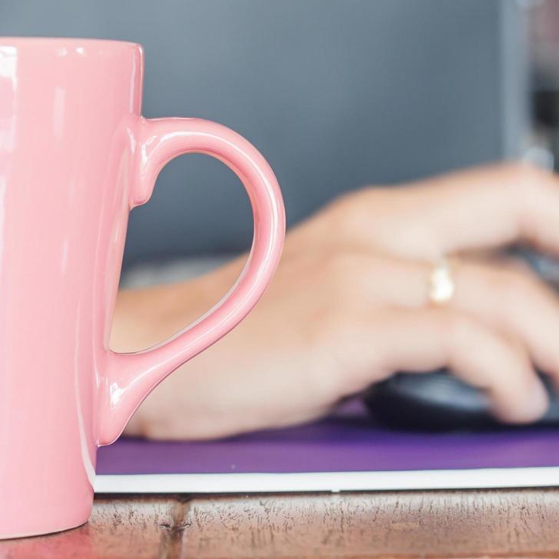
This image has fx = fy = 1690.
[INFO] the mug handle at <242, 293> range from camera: 0.373 m
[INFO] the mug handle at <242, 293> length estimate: 0.074 m
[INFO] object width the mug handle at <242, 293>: 0.035 m
